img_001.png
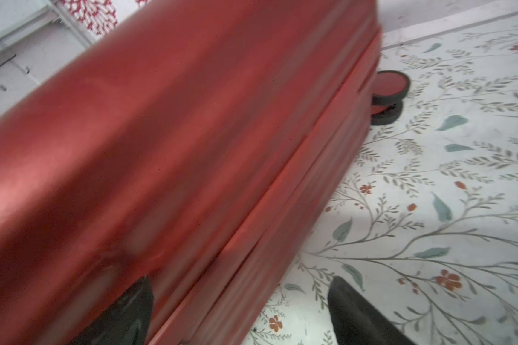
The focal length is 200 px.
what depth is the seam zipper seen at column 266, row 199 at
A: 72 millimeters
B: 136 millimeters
B
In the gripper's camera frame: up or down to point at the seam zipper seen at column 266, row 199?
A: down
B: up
B
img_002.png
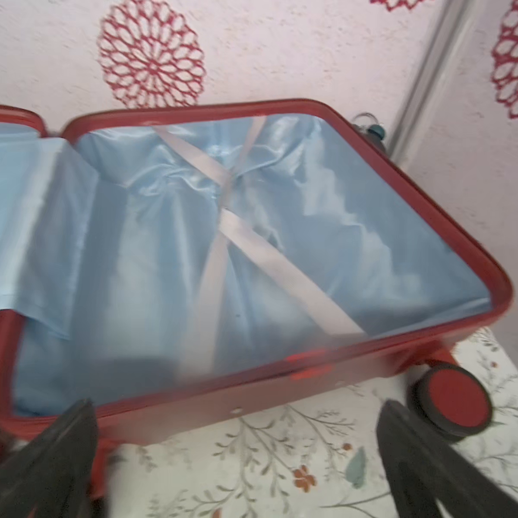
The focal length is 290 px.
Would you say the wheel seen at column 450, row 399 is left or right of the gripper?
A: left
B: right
B
